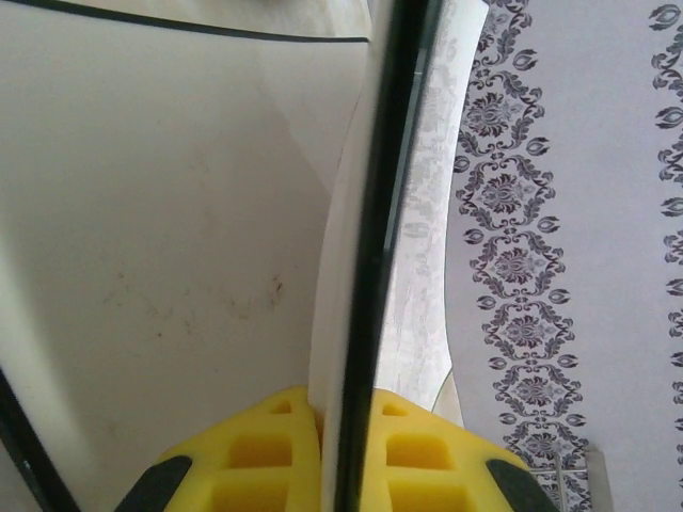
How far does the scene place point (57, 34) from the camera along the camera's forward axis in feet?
0.332

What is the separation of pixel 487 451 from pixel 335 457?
25 mm

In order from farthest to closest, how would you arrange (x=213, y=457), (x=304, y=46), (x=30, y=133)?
(x=304, y=46), (x=30, y=133), (x=213, y=457)

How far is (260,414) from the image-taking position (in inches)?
3.10

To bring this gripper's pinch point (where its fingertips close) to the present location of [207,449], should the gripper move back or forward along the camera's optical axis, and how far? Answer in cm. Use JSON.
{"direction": "back", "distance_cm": 2.7}

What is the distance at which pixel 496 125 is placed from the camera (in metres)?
0.305

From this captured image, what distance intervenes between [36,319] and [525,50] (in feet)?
1.030

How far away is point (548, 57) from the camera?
0.279 meters

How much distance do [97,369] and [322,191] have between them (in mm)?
137

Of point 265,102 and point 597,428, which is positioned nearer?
point 265,102

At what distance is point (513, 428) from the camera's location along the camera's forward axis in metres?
0.387

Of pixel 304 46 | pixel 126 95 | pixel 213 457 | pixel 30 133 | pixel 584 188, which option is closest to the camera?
pixel 213 457

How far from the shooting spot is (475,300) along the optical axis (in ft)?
1.173

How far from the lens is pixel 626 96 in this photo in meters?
0.269

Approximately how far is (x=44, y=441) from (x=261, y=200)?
10.5 cm

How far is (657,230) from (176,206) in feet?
1.041

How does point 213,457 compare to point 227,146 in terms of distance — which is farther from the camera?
point 227,146

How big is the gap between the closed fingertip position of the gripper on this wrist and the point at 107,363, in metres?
0.058

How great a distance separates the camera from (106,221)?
0.107m

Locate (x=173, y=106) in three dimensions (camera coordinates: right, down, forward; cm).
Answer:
(-5.1, -4.8, 13.2)

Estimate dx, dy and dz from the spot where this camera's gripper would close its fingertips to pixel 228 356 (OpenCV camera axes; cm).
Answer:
(-3.6, -0.2, 4.6)

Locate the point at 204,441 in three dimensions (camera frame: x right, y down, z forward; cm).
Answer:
(-2.2, 3.0, 6.9)

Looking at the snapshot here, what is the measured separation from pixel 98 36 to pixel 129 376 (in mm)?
90

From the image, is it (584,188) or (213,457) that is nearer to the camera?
(213,457)

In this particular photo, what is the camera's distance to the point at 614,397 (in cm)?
34.1

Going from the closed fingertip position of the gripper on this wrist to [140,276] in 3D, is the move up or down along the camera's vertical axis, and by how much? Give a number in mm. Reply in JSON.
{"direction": "up", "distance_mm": 30}

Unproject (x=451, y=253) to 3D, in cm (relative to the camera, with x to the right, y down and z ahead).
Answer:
(9.8, -0.5, 35.2)
